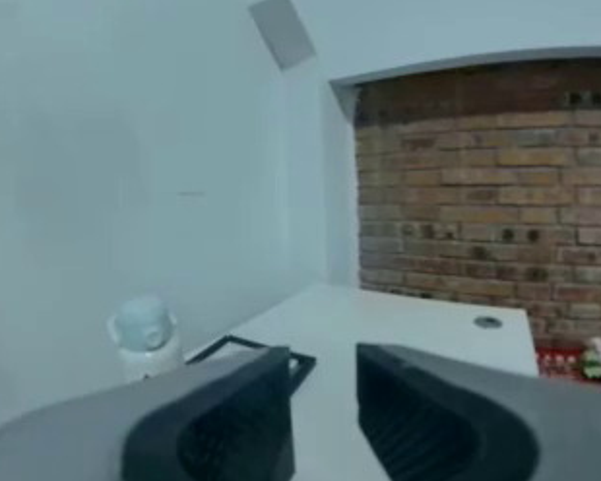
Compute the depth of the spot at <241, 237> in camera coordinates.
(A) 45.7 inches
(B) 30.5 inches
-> B
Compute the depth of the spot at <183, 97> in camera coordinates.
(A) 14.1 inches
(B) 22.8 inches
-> B
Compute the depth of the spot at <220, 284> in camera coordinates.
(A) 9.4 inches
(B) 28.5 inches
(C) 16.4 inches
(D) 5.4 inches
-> B
